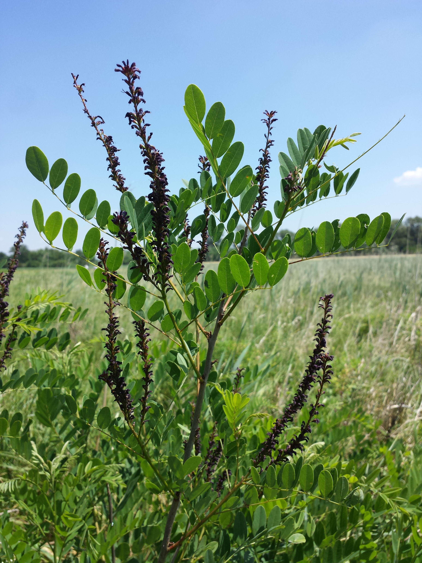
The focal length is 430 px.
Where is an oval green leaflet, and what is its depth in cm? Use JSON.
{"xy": [194, 103], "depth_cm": 35.6}
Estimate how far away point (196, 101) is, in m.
0.355
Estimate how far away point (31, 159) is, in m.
0.370
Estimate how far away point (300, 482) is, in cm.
39.7
